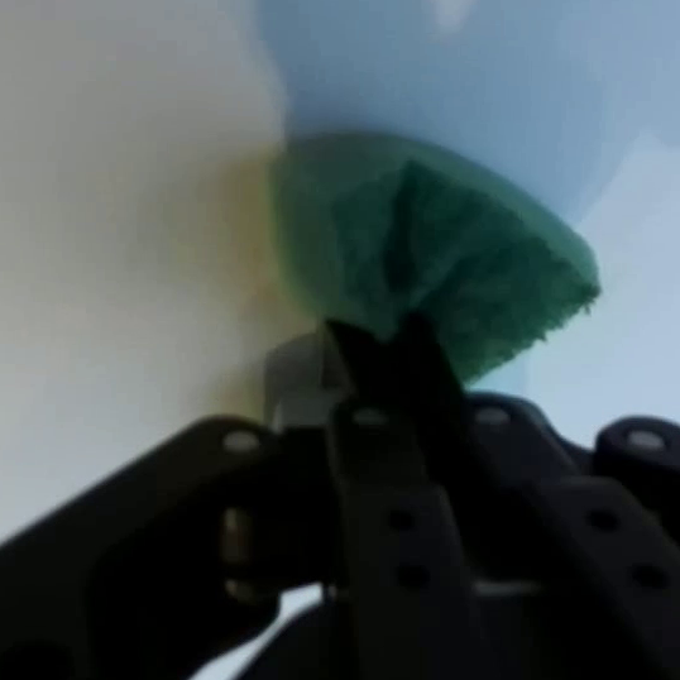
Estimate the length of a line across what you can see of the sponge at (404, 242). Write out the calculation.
Physical size ≈ 5.8 cm
Opposite edges: (271, 184), (572, 317)
Size in pixels = √((572 - 271)² + (317 - 184)²) = 329 px
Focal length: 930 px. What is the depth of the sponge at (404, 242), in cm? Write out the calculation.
Distance = focal length · physical size / size in pixels = 930 · 5.8 / 329 = 16.4 cm
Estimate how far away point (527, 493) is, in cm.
10.3
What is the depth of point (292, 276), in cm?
16.4
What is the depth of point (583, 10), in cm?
16.3
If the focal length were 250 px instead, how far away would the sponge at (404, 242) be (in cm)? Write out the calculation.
Distance = focal length · physical size / size in pixels = 250 · 5.8 / 329 = 4.4 cm
